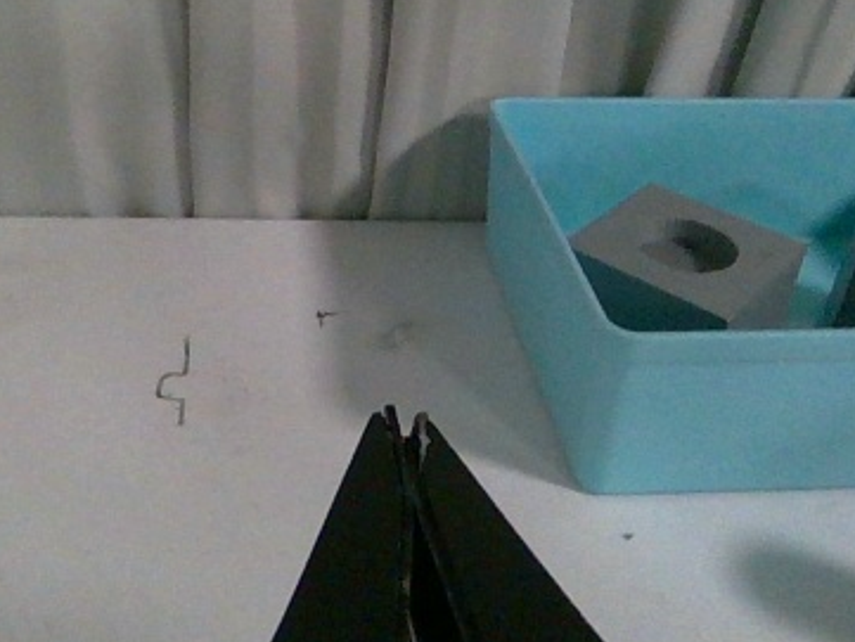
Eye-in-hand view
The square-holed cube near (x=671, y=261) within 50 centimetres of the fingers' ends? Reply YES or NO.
YES

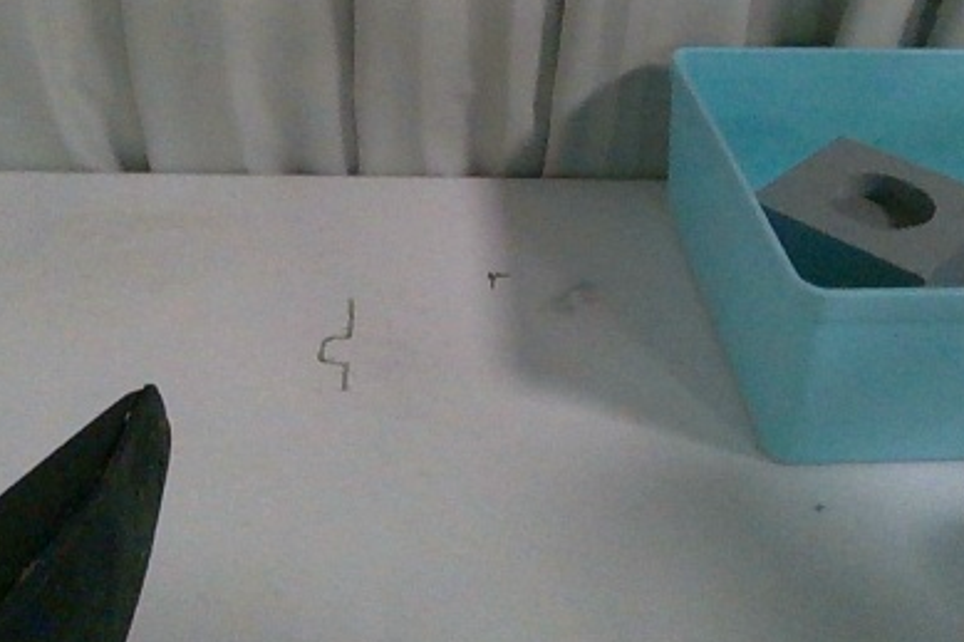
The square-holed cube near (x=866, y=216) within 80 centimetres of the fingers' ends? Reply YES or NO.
YES

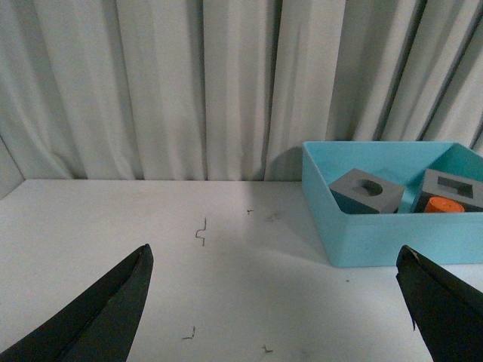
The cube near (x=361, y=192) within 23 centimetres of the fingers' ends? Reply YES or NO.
NO

